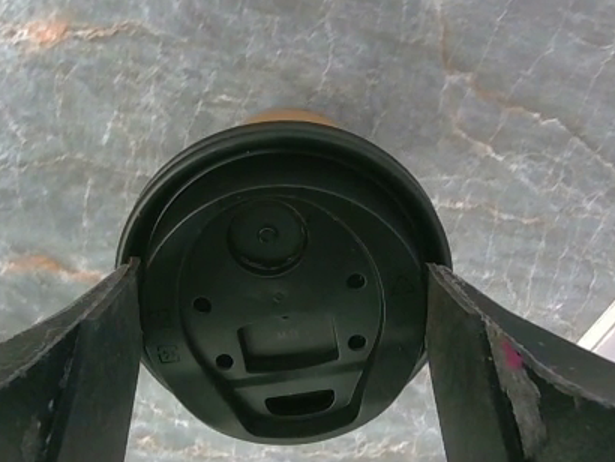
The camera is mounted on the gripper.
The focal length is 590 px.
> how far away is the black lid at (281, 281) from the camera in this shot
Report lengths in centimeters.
About 14.3 centimeters.
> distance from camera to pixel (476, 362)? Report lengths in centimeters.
Roughly 10.9 centimeters from the viewpoint.
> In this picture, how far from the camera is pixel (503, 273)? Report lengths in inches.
Close to 10.4 inches.
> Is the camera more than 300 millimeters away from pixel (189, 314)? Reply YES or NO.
NO.
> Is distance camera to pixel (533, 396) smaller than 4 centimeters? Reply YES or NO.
NO.
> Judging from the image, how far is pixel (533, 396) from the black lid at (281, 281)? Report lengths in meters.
Looks like 0.072 meters.
